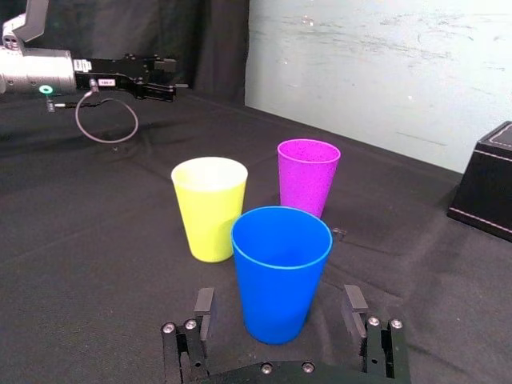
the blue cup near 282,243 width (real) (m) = 0.052
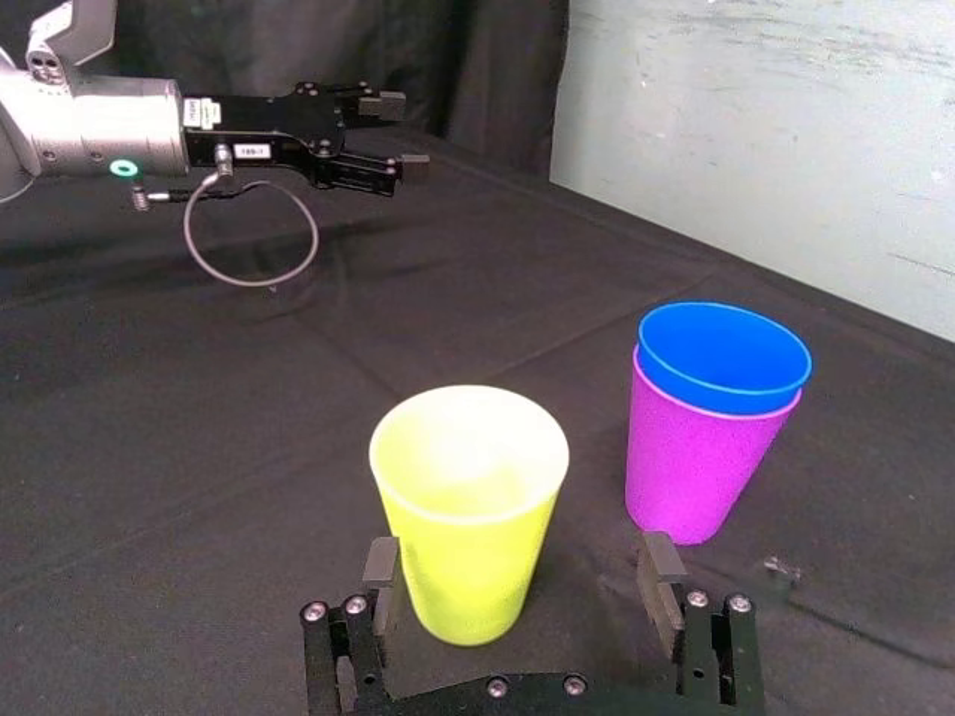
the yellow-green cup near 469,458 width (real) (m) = 0.053
